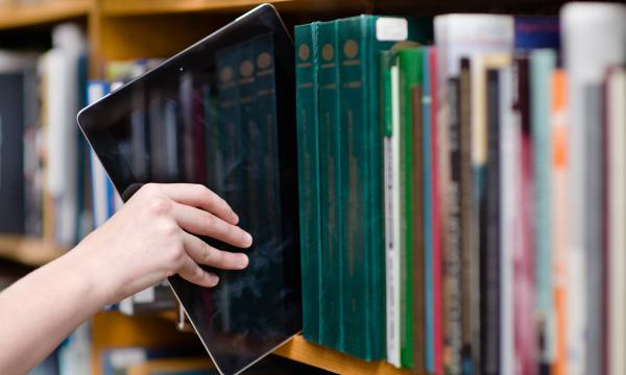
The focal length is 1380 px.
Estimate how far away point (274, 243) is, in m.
1.19
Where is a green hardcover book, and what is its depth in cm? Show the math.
Location: (365, 178)
Endpoints: (362, 356), (368, 16)
Span in the image = sqrt((368 - 362)**2 + (356 - 16)**2) = 340 px
True span ~ 26.6 cm
Distance from the camera = focal length * true span / span in the image = 1380 * 26.6 / 340 = 108.0 cm
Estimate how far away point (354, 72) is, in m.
1.07
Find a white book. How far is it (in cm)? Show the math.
Location: (392, 224)
Endpoints: (392, 364), (394, 66)
Span in the image = sqrt((394 - 392)**2 + (364 - 66)**2) = 298 px
True span ~ 22.9 cm
Distance from the camera = focal length * true span / span in the image = 1380 * 22.9 / 298 = 106.0 cm
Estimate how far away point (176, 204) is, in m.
1.16
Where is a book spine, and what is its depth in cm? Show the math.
Location: (356, 184)
Endpoints: (353, 19), (359, 356)
Span in the image = sqrt((359 - 353)**2 + (356 - 19)**2) = 337 px
True span ~ 26.5 cm
Distance from the camera = focal length * true span / span in the image = 1380 * 26.5 / 337 = 108.5 cm
